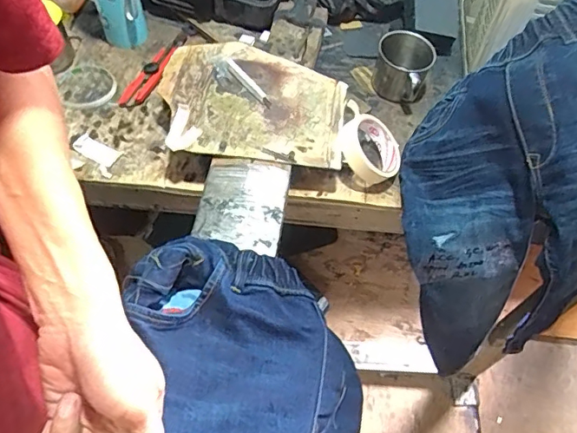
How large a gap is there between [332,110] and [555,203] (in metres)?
0.299

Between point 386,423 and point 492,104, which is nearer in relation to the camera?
point 492,104

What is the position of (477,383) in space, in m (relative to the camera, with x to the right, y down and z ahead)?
(0.517, 0.453, 1.344)

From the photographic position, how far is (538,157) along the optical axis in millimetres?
517

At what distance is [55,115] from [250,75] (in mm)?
328

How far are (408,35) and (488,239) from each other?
13.24 inches

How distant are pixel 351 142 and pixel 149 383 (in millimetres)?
382

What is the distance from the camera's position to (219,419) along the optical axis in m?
0.452

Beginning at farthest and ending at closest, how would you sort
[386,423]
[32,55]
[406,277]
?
[406,277] > [386,423] > [32,55]

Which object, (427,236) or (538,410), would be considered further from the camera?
(538,410)

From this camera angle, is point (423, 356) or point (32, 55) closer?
point (32, 55)

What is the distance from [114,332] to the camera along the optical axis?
0.370 meters

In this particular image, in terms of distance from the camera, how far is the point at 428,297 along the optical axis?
65.3cm

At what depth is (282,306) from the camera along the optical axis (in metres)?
0.505

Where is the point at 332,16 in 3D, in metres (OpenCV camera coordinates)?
(0.077, -0.345, 0.832)

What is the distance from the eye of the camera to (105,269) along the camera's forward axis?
1.255 ft

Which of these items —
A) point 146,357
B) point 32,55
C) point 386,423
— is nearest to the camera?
point 32,55

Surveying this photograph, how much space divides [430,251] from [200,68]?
15.31 inches

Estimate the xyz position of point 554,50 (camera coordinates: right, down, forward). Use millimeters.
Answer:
(292, -182, 511)

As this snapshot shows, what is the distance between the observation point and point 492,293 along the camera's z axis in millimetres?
637

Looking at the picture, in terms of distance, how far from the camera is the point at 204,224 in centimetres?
56.6

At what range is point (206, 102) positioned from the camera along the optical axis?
2.117 ft

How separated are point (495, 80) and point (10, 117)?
19.34 inches
